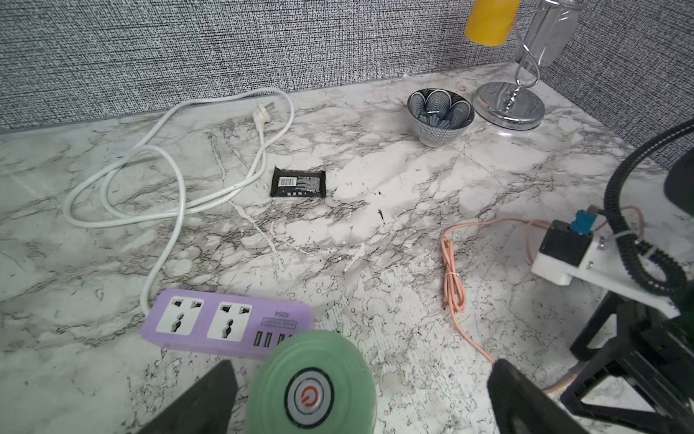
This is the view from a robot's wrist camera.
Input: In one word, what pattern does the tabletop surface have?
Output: Marbled
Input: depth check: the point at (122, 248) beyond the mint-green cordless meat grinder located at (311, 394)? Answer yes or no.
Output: Yes.
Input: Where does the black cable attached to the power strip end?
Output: The cable attached to the power strip is white, not black, and it ends in a plug near the back of the table.
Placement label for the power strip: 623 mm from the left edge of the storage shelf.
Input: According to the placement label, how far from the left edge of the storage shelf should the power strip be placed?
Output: The power strip should be placed 623 mm from the left edge of the storage shelf.
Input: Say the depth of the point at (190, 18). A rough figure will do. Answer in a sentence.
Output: The point at (190, 18) sits about 46 centimetres away.
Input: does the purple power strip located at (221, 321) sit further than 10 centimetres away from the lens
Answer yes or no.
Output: Yes.
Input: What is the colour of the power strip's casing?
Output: Light purple
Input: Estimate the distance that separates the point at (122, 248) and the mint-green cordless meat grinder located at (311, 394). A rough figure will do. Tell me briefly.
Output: Looks like 32 centimetres.
